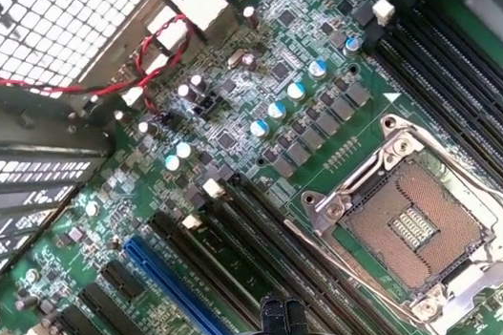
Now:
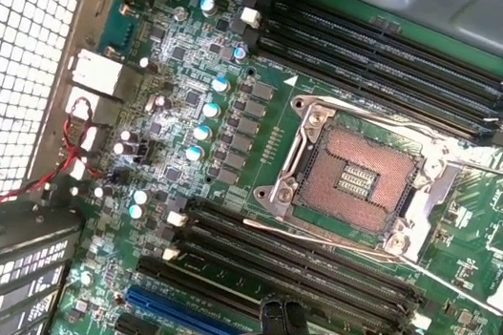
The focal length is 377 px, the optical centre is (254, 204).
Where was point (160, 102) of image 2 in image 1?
[247, 61]
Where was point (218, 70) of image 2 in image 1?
[320, 52]
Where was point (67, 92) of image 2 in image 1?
[157, 8]
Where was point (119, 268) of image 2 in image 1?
[130, 213]
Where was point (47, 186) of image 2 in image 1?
[94, 98]
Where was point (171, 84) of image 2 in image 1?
[264, 47]
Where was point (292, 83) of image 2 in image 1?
[391, 99]
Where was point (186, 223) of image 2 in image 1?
[220, 197]
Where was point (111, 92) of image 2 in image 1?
[203, 28]
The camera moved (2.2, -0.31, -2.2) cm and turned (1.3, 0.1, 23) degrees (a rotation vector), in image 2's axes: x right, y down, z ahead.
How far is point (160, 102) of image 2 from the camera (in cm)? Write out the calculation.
Same point in image 1: (247, 61)
Lens distortion: small
Without the rotation = (247, 61) rotated by (-1.3, -0.1, -23) degrees = (193, 85)
Disparity in x = 193 − 160 = 33 px
Pixels from centre = 193 − 254 = -61 px
Depth = (focal length × move right − pixels from centre × move ahead) ÷ disparity = (377 × 2.2 − (-61) × (-2.2)) ÷ 33 = (829.4 − 134.2) ÷ 33 = 695.2 ÷ 33 = 21.1 cm
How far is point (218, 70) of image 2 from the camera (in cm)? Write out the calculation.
Same point in image 1: (320, 52)
Lens distortion: small
Without the rotation = (320, 52) rotated by (-1.3, -0.1, -23) degrees = (256, 48)
Disparity in x = 256 − 218 = 38 px
Pixels from centre = 256 − 254 = 2 px
Depth = (focal length × move right − pixels from centre × move ahead) ÷ disparity = (377 × 2.2 − 2 × (-2.2)) ÷ 38 = (829.4 − (-4.4)) ÷ 38 = 833.8 ÷ 38 = 21.9 cm
